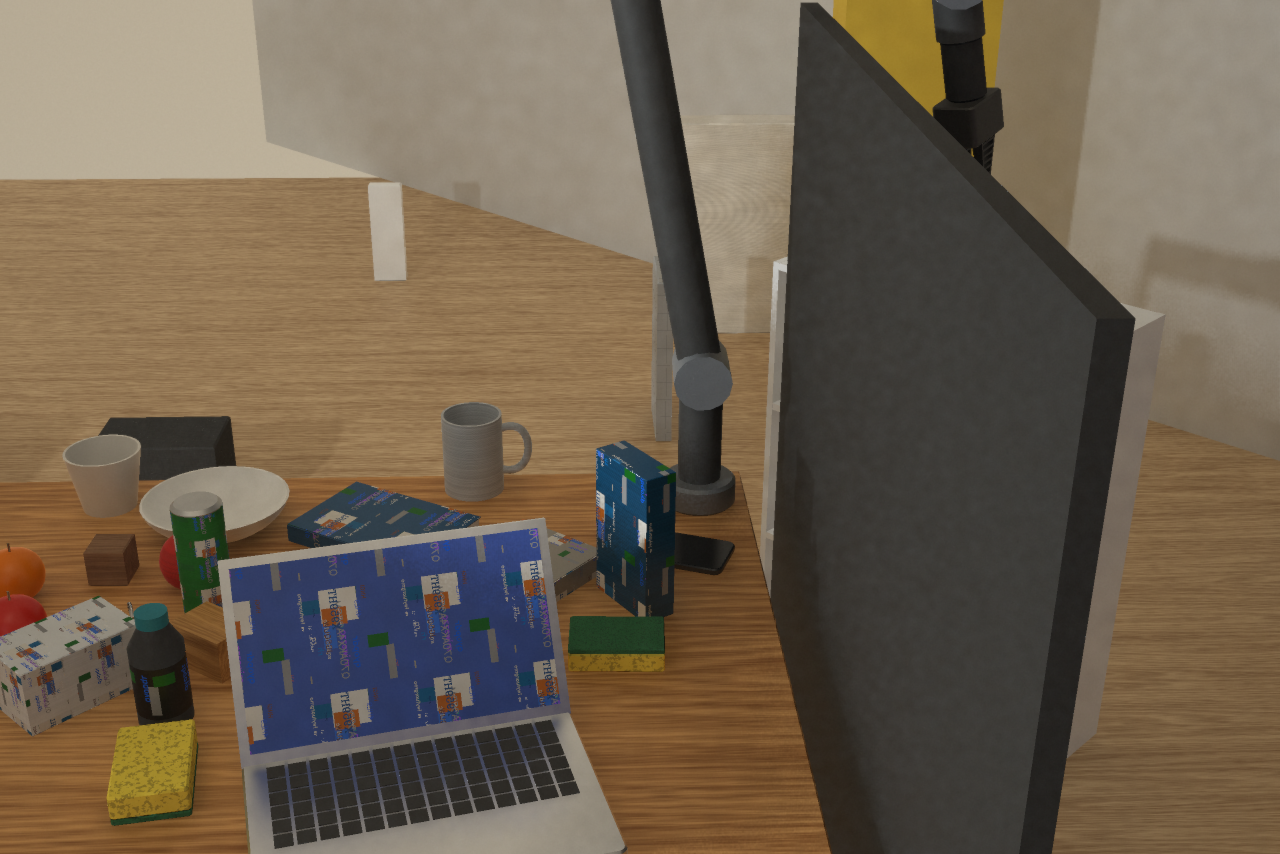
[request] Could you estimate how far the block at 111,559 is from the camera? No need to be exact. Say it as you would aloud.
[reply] one hundred sixty-two centimetres
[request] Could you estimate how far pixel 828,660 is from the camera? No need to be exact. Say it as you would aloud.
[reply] one hundred fifty-five centimetres
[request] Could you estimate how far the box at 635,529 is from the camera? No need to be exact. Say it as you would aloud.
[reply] one hundred fifty-four centimetres
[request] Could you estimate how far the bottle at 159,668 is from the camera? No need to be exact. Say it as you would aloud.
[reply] one hundred thirty-six centimetres
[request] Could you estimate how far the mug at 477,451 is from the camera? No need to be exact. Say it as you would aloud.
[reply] one hundred eighty centimetres
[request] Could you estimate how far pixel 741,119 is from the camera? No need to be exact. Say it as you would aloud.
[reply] four hundred twenty-two centimetres
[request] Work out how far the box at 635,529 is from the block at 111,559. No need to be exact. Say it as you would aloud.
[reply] fifty-eight centimetres
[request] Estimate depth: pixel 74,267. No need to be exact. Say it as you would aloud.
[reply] four hundred ninety-six centimetres
